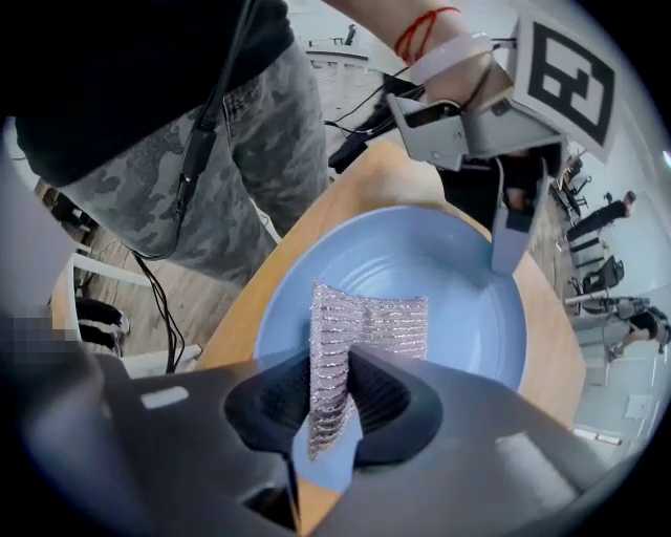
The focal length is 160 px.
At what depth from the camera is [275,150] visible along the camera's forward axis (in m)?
0.226

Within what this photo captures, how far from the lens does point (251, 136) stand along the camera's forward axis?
0.183m

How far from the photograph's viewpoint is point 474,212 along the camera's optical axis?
13.0cm

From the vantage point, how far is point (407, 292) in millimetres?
140

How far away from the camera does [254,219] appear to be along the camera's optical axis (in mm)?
300

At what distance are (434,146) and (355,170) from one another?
97mm

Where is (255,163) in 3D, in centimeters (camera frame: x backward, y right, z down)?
(-22.9, -14.0, -18.6)

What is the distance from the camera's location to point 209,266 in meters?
0.256

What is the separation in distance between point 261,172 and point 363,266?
267 millimetres

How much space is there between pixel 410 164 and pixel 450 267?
152mm

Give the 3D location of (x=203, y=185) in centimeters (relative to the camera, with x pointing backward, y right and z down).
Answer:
(-15.9, -17.4, -11.1)

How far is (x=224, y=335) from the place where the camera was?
118mm

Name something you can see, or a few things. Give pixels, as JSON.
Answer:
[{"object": "scrubber", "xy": [351, 337]}]

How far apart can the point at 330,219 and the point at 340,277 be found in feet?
0.195

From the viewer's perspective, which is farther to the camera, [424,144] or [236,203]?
[236,203]

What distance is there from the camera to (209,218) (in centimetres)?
19.6

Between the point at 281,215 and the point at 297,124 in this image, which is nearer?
the point at 297,124

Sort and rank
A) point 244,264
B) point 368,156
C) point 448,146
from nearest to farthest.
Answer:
point 448,146 → point 368,156 → point 244,264
